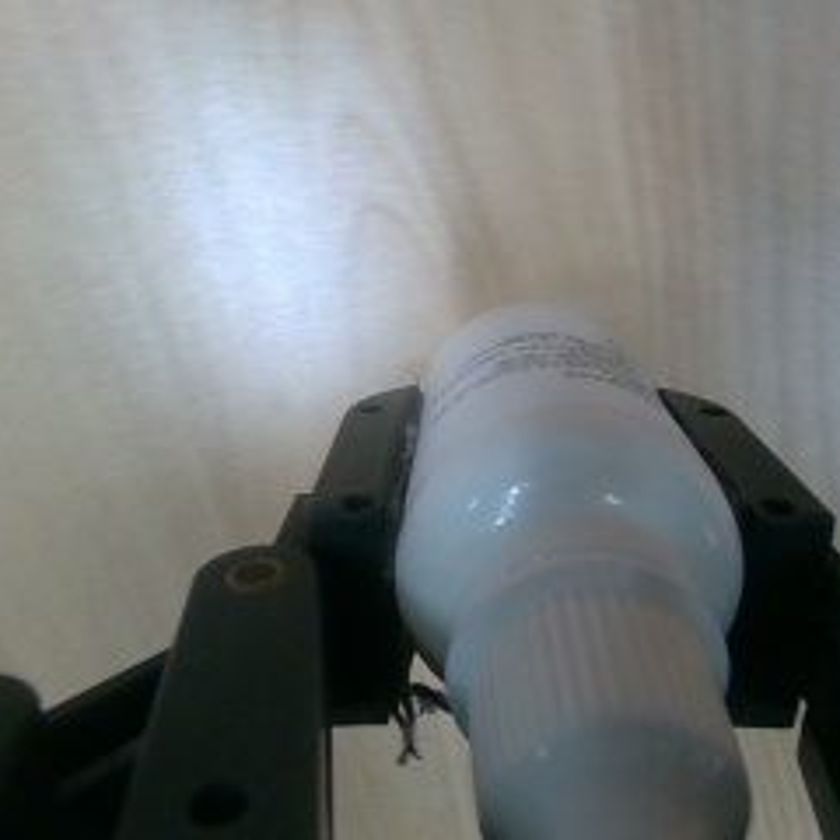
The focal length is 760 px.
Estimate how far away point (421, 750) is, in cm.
17.6
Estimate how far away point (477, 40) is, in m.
0.123
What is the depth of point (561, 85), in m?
0.125
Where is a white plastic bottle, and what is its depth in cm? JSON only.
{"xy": [568, 551], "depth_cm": 6.5}
